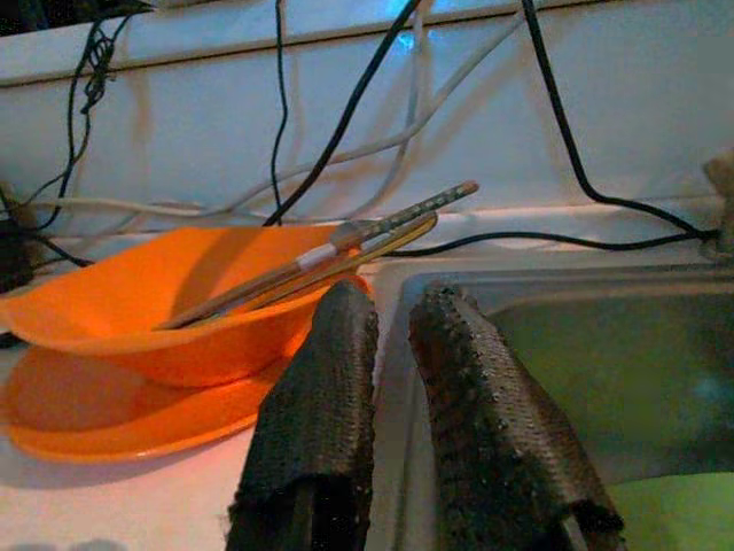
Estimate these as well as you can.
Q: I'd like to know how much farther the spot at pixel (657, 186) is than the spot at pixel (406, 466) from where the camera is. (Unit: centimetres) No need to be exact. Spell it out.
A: nineteen centimetres
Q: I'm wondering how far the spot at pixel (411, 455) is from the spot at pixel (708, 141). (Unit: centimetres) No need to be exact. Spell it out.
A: thirty-five centimetres
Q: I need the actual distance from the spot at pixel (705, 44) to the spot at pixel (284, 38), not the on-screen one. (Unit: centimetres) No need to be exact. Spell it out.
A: thirty-two centimetres
